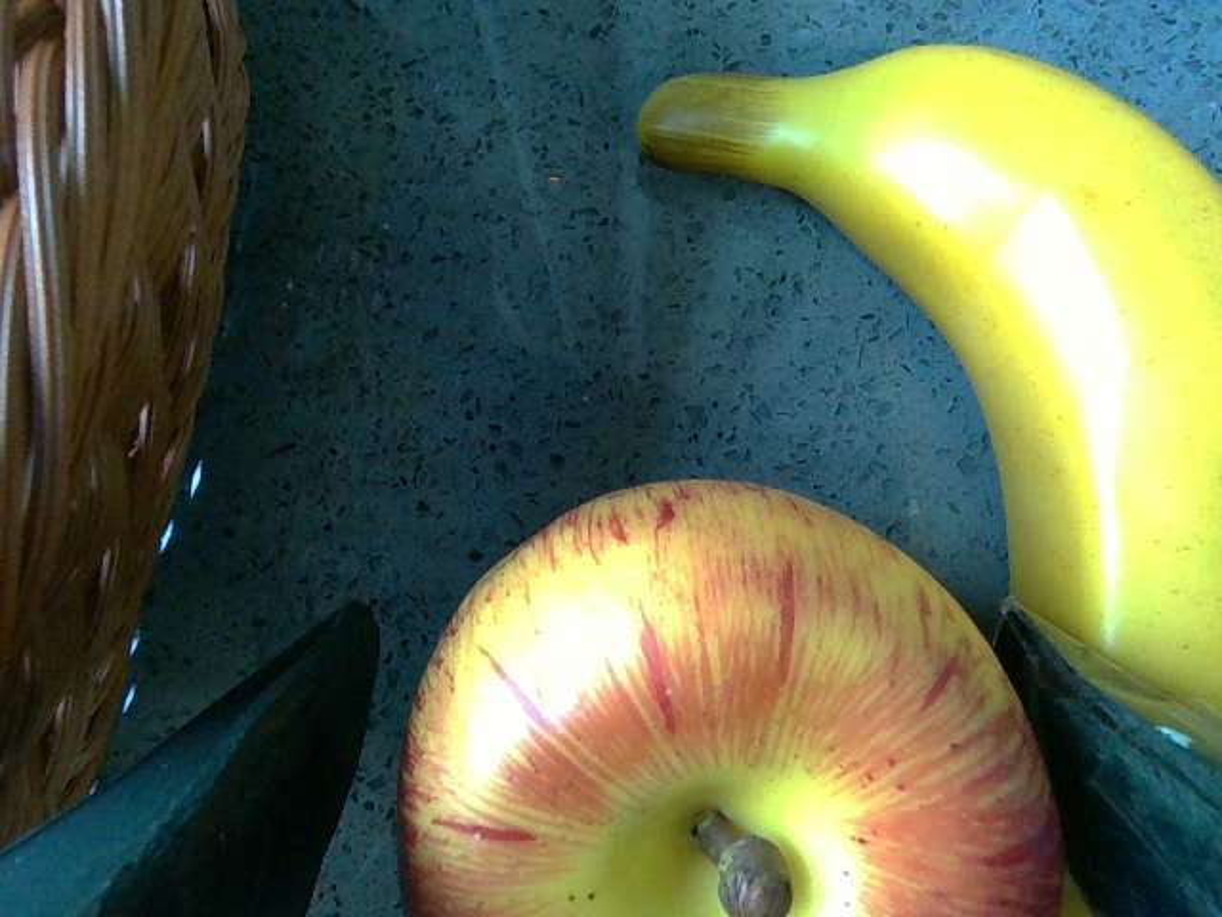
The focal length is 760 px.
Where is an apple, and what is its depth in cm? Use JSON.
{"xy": [711, 660], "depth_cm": 6.8}
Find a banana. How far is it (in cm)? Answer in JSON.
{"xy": [1041, 218], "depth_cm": 10.3}
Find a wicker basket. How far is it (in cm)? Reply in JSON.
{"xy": [125, 94], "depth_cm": 6.7}
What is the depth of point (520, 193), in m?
0.142
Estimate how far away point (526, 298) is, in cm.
13.9
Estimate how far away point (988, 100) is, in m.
0.108
